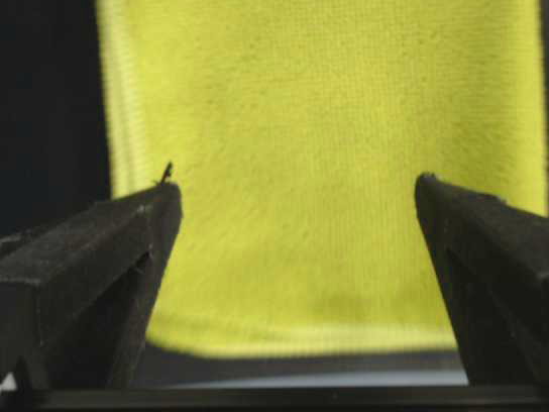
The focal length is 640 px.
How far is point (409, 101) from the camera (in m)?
0.233
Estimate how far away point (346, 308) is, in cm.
24.4
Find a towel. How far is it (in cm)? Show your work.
Pixel: (333, 120)
Opposite edges: (110, 151), (545, 133)
Apparent size = sqrt((545 - 110)**2 + (151 - 133)**2) = 435 px
Real size ~ 16.5 cm
Distance = focal length * real size / apparent size = 640 * 16.5 / 435 = 24.3 cm
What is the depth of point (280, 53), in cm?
23.4
